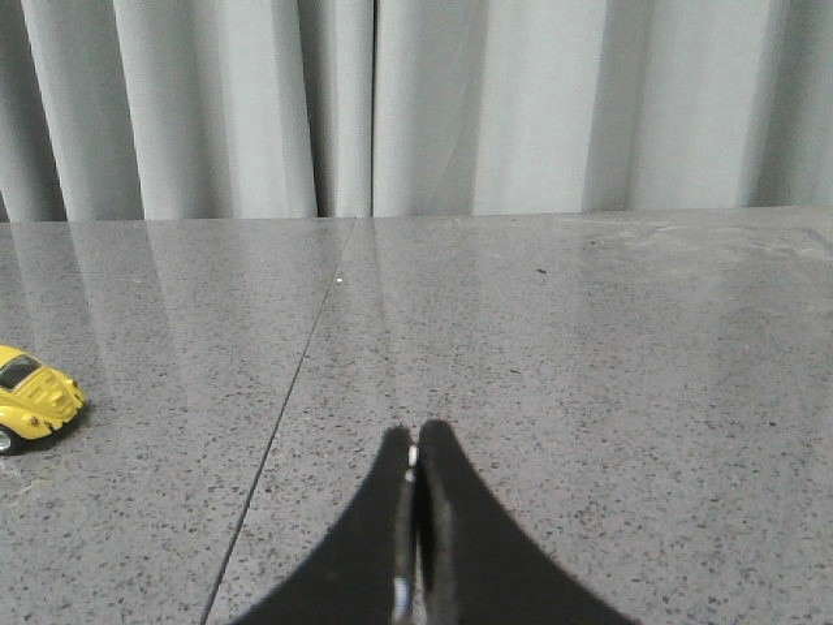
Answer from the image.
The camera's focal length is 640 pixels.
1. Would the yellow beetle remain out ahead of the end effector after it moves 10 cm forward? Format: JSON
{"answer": true}
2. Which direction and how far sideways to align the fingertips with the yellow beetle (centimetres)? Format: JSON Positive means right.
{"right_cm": -17.8}
